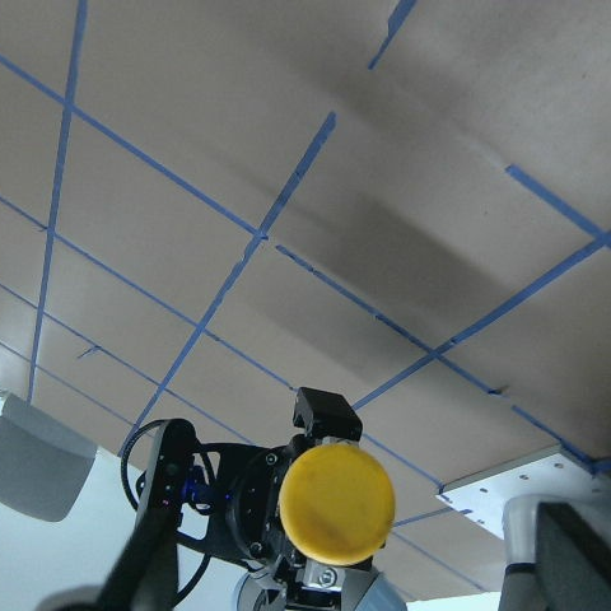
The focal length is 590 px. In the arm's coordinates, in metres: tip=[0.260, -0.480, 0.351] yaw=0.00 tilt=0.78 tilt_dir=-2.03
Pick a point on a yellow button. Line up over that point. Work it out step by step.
Yellow button: pixel (336, 497)
Where the gripper would land: (545, 38)
Error right in the image ~ -0.026 m
Error up in the image ~ -0.108 m
Image right, in the arm's axes = (cos(yaw), sin(yaw)) = (cos(0.00), sin(0.00)) = (1.000, 0.000)
Image up, in the arm's axes = (-sin(yaw), cos(yaw)) = (0.000, 1.000)
Move = error right * image right + error up * image up = -0.026 * (1.000, 0.000) + (-0.108) * (0.000, 1.000) = (-0.026, -0.108) m
Goal = tip + move = (0.260, -0.480) + (-0.026, -0.108) = (0.234, -0.588) m
Distance to move = sqrt((-0.026)**2 + (-0.108)**2) = 0.111 m
Already lined up (within 0.02 m)? 0.111 >= 0.02, so no
